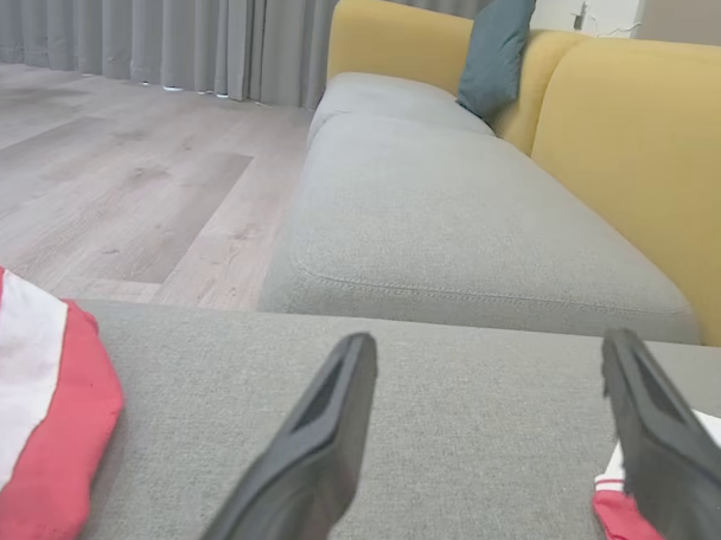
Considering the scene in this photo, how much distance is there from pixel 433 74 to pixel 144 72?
180.4 cm

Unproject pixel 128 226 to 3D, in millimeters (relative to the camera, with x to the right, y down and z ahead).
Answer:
(-571, -106, 1617)

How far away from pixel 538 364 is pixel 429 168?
2.172ft

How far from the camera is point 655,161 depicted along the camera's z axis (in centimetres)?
93.7

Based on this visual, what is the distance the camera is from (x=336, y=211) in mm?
805

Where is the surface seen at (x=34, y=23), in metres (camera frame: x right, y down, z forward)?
(-1.742, -1.344, 3.590)

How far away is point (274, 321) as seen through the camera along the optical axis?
478 millimetres

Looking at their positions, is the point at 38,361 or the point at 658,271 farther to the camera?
the point at 658,271

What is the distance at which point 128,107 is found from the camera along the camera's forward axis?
3.020 metres

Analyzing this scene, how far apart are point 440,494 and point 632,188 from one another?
882 mm

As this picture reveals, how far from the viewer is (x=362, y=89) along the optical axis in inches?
83.27

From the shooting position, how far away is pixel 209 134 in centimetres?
272.2

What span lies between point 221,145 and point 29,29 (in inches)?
70.84

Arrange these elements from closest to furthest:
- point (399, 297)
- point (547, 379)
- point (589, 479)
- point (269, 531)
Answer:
point (269, 531) < point (589, 479) < point (547, 379) < point (399, 297)

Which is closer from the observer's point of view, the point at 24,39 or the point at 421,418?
the point at 421,418

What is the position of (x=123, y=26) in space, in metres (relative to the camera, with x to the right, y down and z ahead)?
(-1.284, -1.352, 3.590)

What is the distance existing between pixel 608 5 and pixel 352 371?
224.5 cm

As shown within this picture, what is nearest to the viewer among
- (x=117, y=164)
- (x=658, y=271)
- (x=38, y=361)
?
(x=38, y=361)

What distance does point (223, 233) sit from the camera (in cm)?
165.5

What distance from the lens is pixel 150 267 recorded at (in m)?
1.417

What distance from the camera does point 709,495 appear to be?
59 millimetres

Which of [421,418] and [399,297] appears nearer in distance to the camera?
[421,418]

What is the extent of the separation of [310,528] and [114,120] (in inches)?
113.32
